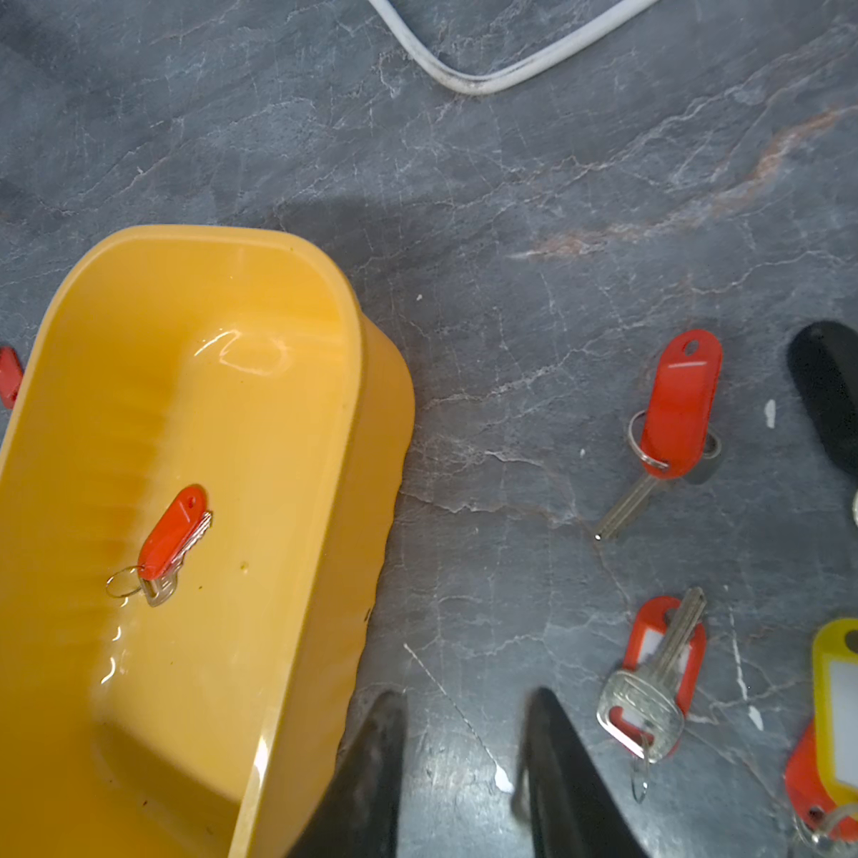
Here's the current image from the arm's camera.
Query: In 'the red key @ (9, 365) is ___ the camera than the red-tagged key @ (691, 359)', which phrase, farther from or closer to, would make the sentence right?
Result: farther from
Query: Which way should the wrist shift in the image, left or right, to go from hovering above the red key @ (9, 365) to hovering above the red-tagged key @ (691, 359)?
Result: right
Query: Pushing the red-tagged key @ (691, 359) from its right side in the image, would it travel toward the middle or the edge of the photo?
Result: the middle
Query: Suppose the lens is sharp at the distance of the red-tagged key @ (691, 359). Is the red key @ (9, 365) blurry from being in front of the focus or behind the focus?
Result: behind the focus
